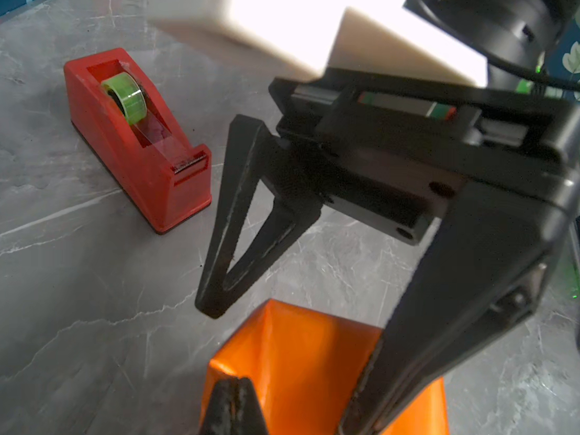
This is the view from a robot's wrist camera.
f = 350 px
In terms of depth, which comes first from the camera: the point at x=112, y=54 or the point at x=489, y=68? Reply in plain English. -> Going with the point at x=489, y=68.
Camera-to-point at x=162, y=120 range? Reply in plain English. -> Roughly 28.8 centimeters from the viewpoint.
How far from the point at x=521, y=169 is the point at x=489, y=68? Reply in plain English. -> approx 4.9 centimeters
